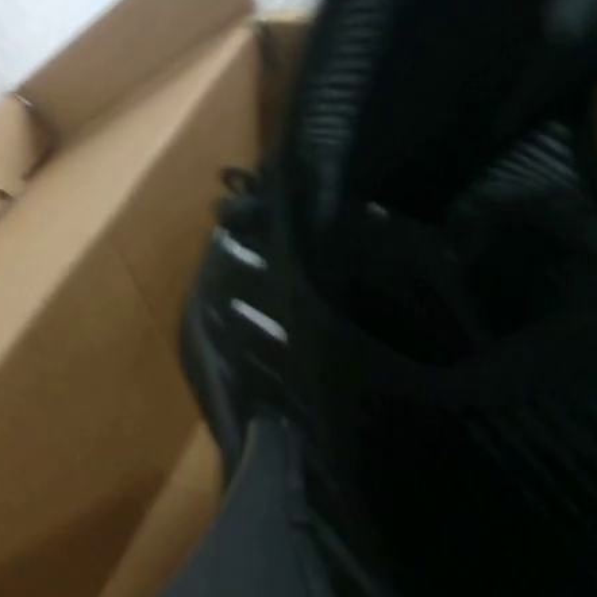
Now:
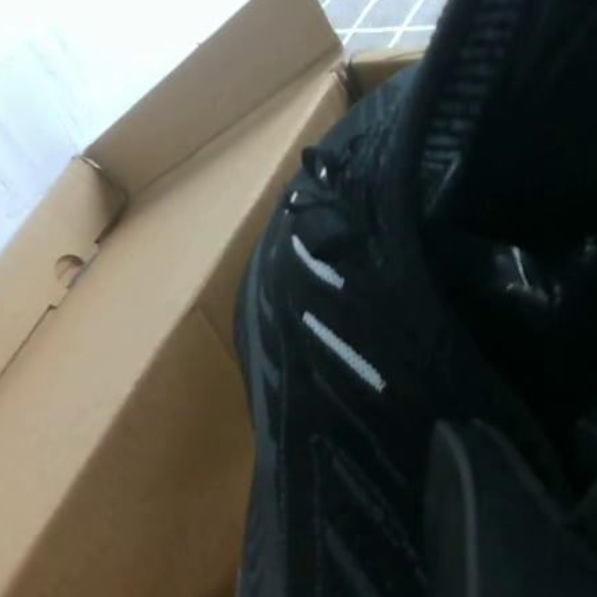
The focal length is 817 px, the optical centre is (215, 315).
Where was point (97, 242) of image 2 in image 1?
[25, 178]
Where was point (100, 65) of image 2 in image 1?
[34, 4]
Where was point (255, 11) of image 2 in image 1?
out of view
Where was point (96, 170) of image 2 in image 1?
[26, 107]
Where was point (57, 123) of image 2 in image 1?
out of view
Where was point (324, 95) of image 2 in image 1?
[240, 47]
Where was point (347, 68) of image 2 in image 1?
[261, 25]
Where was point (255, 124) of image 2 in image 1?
[176, 72]
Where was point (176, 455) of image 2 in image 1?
[81, 372]
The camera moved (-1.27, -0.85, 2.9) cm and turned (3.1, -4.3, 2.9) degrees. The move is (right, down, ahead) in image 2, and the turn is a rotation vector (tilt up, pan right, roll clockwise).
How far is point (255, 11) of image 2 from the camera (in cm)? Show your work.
In image 1: out of view, so can't triangulate
Depth: about 35.2 cm
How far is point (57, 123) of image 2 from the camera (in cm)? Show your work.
In image 1: out of view, so can't triangulate
Depth: about 47.0 cm
